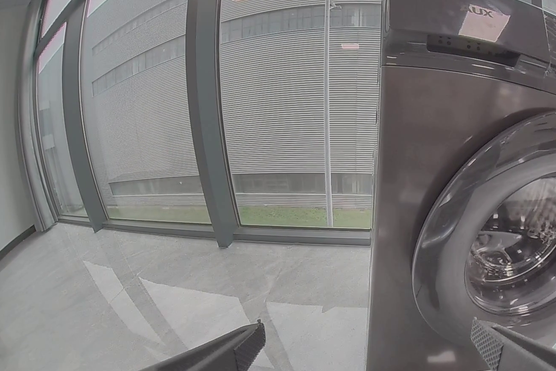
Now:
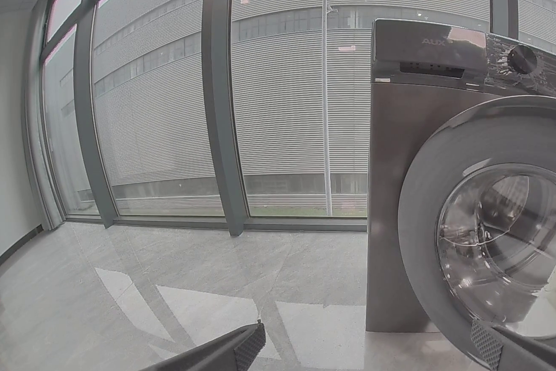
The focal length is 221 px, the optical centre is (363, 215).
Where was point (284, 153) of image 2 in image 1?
[277, 156]
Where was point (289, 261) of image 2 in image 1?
[281, 280]
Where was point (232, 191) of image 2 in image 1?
[219, 198]
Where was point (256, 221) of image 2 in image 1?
[246, 231]
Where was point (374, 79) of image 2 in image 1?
[385, 62]
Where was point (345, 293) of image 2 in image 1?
[343, 322]
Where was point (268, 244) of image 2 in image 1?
[259, 258]
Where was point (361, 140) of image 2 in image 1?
[364, 139]
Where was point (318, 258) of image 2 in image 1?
[313, 278]
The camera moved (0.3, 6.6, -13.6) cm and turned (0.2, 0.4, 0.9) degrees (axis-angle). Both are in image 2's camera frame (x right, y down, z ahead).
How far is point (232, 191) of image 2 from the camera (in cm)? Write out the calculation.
Same point in image 1: (219, 198)
Lens distortion: too large to triangulate
Estimated depth ≈ 115.0 cm
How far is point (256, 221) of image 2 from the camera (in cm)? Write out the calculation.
Same point in image 1: (246, 231)
Lens distortion: too large to triangulate
Estimated depth ≈ 129.6 cm
